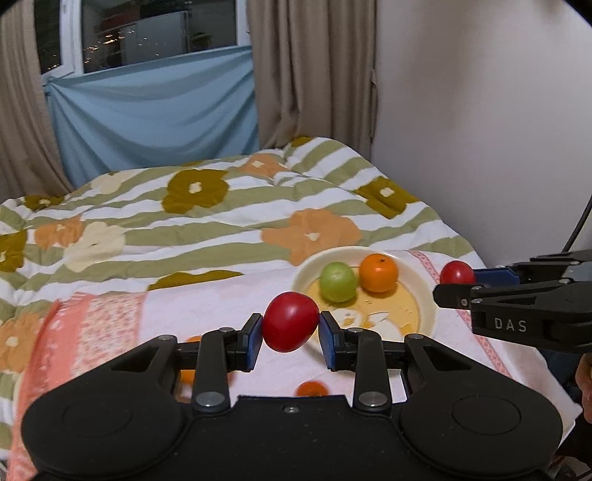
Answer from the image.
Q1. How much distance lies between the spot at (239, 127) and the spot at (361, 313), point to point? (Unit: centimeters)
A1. 134.5 cm

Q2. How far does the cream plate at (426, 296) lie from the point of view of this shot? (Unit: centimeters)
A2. 34.3 cm

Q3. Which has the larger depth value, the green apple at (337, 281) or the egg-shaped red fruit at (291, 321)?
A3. the green apple

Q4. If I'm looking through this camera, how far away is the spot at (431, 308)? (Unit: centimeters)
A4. 32.4 cm

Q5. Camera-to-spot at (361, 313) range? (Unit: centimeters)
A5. 34.9 cm

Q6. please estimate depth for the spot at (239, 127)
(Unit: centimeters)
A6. 137.7 cm

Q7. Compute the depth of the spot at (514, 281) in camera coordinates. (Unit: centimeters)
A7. 15.5 cm

